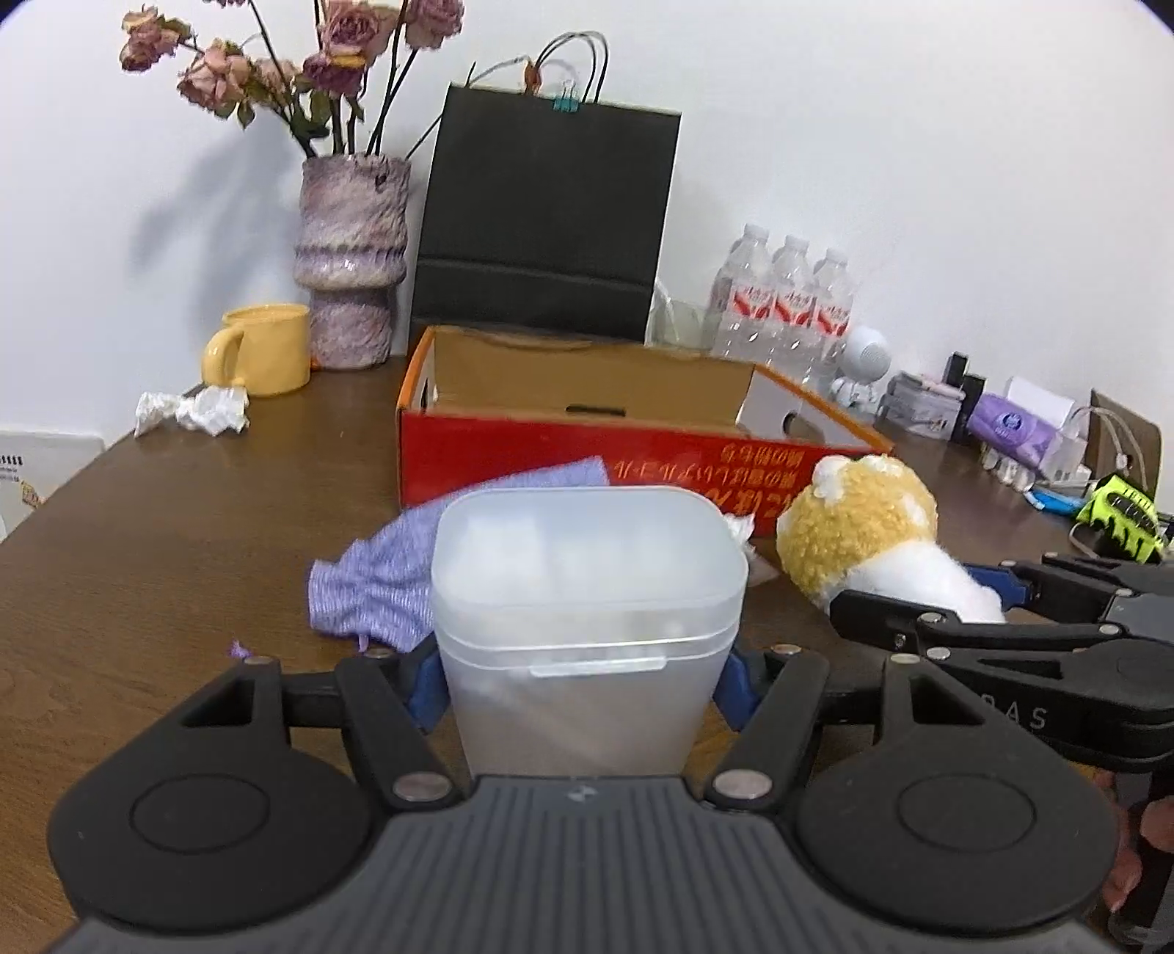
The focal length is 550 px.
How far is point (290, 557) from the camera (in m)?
0.26
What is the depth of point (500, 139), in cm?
47.5
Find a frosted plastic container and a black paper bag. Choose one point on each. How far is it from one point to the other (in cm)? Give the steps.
Frosted plastic container: at (588, 614), depth ≈ 9.7 cm
Black paper bag: at (544, 210), depth ≈ 51.1 cm
Offset across the image ≈ 31.5 cm
Depth offset = 51.1 - 9.7 = 41.4 cm
Distance = sqrt(offset across the image^2 + depth offset^2) = sqrt(31.5^2 + 41.4^2) = 52.0 cm
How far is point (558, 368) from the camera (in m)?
0.50
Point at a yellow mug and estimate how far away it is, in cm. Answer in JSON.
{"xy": [258, 352], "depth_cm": 43.8}
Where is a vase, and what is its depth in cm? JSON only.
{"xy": [348, 256], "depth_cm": 49.4}
